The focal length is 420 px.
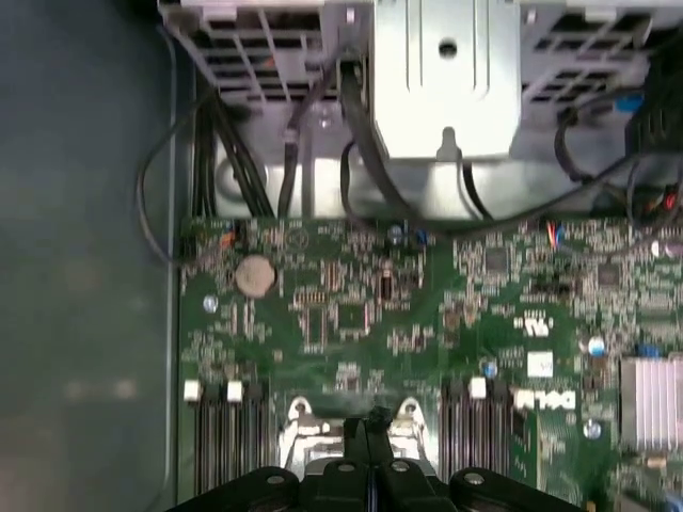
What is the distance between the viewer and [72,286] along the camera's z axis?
5.39 inches

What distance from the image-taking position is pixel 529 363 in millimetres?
217

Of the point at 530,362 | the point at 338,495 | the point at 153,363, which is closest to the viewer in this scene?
the point at 338,495

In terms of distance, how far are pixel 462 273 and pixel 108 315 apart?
0.163m

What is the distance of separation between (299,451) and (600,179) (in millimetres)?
198

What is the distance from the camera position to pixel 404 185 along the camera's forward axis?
0.764 ft

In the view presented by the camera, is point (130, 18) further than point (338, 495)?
Yes

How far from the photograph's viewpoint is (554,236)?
20.0 cm

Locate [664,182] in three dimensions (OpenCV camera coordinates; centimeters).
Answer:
(16.9, -4.1, 21.7)

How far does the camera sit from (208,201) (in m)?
0.233

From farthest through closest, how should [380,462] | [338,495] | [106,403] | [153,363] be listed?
[153,363] → [106,403] → [380,462] → [338,495]

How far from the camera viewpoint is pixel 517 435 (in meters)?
0.202

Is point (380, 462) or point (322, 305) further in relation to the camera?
point (322, 305)

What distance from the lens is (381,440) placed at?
0.139 meters

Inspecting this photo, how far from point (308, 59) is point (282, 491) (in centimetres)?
16.4

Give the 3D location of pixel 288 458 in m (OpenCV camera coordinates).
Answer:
(-0.026, 0.098, 0.211)

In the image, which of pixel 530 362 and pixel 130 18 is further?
pixel 530 362

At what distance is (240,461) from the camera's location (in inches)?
8.45

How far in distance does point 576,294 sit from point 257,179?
0.178 m

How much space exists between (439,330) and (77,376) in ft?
0.522

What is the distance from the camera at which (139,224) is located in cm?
18.2

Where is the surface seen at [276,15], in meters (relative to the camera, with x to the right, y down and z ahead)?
(-0.023, -0.088, 0.150)

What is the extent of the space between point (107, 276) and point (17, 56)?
0.076 metres
